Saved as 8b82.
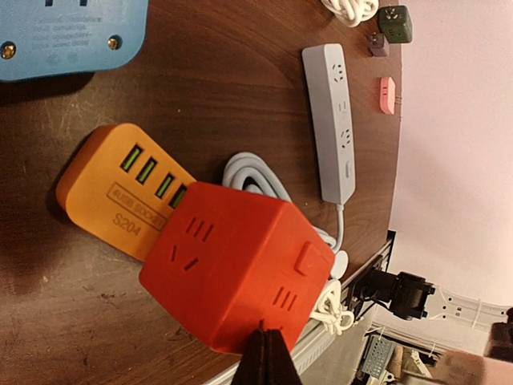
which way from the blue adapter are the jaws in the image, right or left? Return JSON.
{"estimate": "right"}
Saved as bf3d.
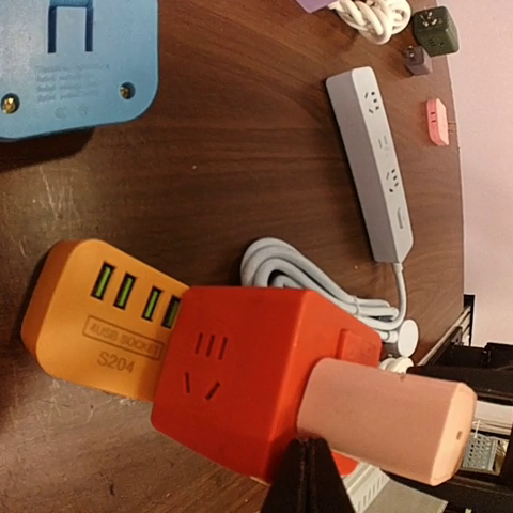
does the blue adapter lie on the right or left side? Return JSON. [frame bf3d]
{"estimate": "left"}
